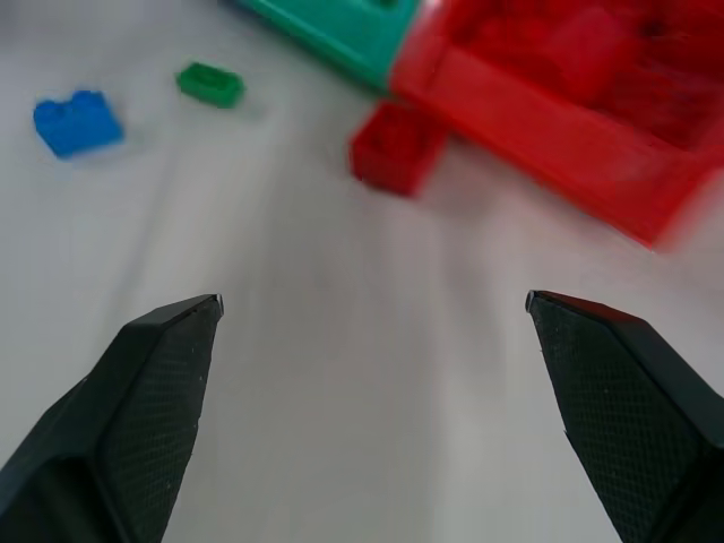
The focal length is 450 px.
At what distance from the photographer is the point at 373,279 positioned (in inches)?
6.89

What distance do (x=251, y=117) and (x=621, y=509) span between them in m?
0.224

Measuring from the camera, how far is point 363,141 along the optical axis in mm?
189

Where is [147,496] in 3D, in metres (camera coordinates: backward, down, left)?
(-0.065, 0.033, 0.031)

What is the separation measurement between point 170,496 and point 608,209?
0.512ft

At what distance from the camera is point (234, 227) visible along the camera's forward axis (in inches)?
7.64

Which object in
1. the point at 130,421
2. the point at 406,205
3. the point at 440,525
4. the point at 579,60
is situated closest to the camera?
the point at 130,421

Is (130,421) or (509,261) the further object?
(509,261)

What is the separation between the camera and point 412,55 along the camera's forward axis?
185 mm

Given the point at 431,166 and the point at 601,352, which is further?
the point at 431,166

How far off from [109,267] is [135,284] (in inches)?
0.64

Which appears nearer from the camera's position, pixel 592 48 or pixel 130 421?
pixel 130 421

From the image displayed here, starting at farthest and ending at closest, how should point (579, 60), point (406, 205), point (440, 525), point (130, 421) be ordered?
point (406, 205) > point (579, 60) > point (440, 525) > point (130, 421)

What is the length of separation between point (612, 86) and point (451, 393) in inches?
5.23

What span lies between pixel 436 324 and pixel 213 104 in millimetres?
171

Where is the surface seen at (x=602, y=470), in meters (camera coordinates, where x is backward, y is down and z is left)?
(-0.073, 0.033, -0.041)

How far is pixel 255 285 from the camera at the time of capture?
0.176 m

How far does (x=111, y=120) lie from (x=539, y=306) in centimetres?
21.4

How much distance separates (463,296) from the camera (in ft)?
0.553

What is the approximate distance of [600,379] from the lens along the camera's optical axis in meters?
0.074

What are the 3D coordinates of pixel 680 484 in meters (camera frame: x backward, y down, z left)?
(-0.058, 0.028, -0.043)

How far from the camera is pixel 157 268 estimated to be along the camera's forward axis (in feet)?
0.604

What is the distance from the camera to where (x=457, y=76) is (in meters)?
0.179
